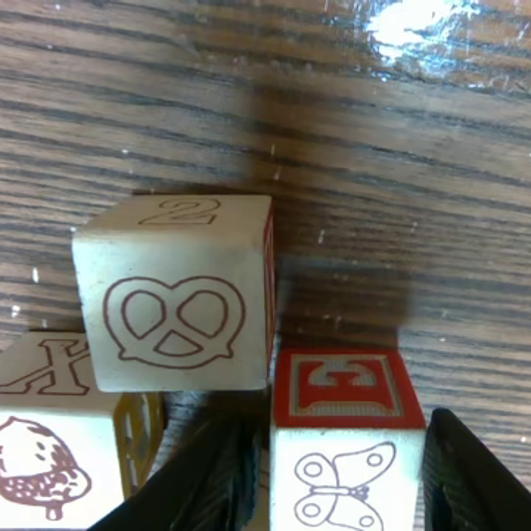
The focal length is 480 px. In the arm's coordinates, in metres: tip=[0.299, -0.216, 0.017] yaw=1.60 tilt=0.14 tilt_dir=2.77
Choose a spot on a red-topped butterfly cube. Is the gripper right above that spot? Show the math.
Red-topped butterfly cube: at (345, 450)
Where the gripper would land: (319, 436)
Offset right in the picture ≈ 0.005 m
Offset up in the picture ≈ 0.001 m
Picture right, in the arm's axes = (cos(yaw), sin(yaw)) = (cos(1.60), sin(1.60)) = (-0.029, 1.000)
Picture up, in the arm's axes = (-sin(yaw), cos(yaw)) = (-1.000, -0.029)
Move = offset right × picture right + offset up × picture up = 0.005 × (-0.029, 1.000) + 0.001 × (-1.000, -0.029) = (-0.001, 0.005) m
Target = tip + move = (0.299, -0.216) + (-0.001, 0.005) = (0.298, -0.211) m
Length of the move = √((-0.001)² + 0.005²) = 0.005 m
Lined up (within 0.02 m)? 0.005 < 0.02, so yes
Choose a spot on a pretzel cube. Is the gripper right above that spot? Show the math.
Pretzel cube: at (176, 295)
Where the gripper would land: (319, 436)
Offset right in the picture ≈ -0.023 m
Offset up in the picture ≈ 0.033 m
Picture right, in the arm's axes = (cos(yaw), sin(yaw)) = (cos(1.60), sin(1.60)) = (-0.029, 1.000)
Picture up, in the arm's axes = (-sin(yaw), cos(yaw)) = (-1.000, -0.029)
Move = offset right × picture right + offset up × picture up = -0.023 × (-0.029, 1.000) + 0.033 × (-1.000, -0.029) = (-0.032, -0.024) m
Target = tip + move = (0.299, -0.216) + (-0.032, -0.024) = (0.267, -0.240) m
Length of the move = √((-0.032)² + (-0.024)²) = 0.040 m
Lined up (within 0.02 m)? 0.040 ≥ 0.02, so no
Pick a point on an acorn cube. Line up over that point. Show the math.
Acorn cube: at (36, 441)
Where the gripper would land: (319, 436)
Offset right in the picture ≈ -0.052 m
Offset up in the picture ≈ 0.004 m
Picture right, in the arm's axes = (cos(yaw), sin(yaw)) = (cos(1.60), sin(1.60)) = (-0.029, 1.000)
Picture up, in the arm's axes = (-sin(yaw), cos(yaw)) = (-1.000, -0.029)
Move = offset right × picture right + offset up × picture up = -0.052 × (-0.029, 1.000) + 0.004 × (-1.000, -0.029) = (-0.002, -0.052) m
Target = tip + move = (0.299, -0.216) + (-0.002, -0.052) = (0.297, -0.268) m
Length of the move = √((-0.002)² + (-0.052)²) = 0.052 m
Already lined up (within 0.02 m)? 0.052 ≥ 0.02, so no
